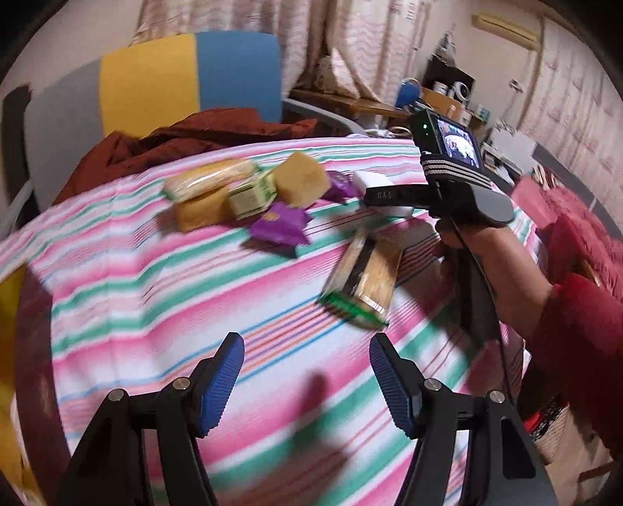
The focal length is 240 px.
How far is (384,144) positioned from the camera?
0.520 meters

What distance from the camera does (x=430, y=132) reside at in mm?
162

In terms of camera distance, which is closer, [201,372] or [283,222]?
[201,372]

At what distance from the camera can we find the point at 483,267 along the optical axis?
156 mm

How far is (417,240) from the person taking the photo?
0.265m

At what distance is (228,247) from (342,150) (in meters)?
0.347

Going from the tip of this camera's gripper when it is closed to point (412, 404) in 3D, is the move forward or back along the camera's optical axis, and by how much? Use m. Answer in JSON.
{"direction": "back", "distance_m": 0.065}

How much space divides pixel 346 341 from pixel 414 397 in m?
0.102

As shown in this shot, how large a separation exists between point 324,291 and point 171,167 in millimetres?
327

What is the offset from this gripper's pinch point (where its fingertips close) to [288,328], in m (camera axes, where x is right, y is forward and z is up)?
(-0.012, 0.039, -0.006)

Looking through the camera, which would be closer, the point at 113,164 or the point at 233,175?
the point at 233,175

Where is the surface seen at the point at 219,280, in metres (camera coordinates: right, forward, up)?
(-0.072, 0.190, -0.007)

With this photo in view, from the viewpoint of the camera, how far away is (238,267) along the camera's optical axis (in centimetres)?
20.2

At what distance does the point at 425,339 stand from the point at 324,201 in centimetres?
20.6

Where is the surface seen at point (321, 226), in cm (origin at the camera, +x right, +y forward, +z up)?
(1.7, 26.0, 5.0)

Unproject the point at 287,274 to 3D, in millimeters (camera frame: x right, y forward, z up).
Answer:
(-16, 204, -2)

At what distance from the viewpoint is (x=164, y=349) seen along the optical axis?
0.146 metres

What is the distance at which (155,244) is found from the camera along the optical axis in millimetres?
208

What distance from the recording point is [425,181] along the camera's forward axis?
409mm

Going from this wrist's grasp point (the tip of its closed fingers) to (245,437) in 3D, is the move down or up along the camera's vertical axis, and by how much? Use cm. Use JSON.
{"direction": "down", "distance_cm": 6.4}

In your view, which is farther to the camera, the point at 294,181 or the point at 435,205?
the point at 294,181

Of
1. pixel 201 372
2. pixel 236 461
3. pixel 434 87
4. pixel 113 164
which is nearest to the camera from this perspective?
pixel 201 372

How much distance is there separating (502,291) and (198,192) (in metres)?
0.275

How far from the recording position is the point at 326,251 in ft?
0.762

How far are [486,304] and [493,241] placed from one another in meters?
0.056

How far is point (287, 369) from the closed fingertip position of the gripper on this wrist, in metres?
0.037

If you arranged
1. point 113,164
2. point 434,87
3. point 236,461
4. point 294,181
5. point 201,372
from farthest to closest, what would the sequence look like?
point 434,87 > point 113,164 > point 294,181 > point 236,461 > point 201,372
